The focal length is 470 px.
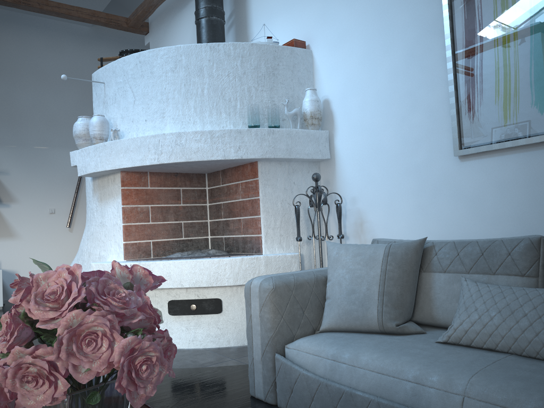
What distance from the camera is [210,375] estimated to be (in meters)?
2.80

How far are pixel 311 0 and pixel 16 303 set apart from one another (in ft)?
12.7

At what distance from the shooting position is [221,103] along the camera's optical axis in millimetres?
3610

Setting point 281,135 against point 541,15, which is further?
point 281,135

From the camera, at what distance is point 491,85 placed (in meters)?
2.66

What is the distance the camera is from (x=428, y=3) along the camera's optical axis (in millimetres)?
3020

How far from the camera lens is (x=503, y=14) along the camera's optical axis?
8.53 feet

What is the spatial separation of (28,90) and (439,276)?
22.3 feet

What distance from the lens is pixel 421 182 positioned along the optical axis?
308 centimetres

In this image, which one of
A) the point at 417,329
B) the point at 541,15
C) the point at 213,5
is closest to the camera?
the point at 417,329

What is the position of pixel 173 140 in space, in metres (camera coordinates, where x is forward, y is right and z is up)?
(3.46, -0.72, 0.47)

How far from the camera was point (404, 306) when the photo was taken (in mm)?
2166

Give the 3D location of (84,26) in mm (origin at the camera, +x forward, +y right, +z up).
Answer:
(7536, -3004, 2834)

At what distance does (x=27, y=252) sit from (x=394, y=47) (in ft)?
19.4

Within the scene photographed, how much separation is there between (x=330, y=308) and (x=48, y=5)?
5080 mm

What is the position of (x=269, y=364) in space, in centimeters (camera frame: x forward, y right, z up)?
(228, -1, -78)

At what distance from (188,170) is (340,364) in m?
2.37

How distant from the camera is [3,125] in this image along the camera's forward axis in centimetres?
675

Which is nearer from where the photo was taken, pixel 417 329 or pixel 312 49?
pixel 417 329

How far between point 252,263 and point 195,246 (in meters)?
0.84

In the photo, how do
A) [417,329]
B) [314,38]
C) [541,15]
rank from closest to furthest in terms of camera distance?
[417,329], [541,15], [314,38]

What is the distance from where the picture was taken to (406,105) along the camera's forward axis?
10.4 feet

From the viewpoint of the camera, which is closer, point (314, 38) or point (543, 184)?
point (543, 184)
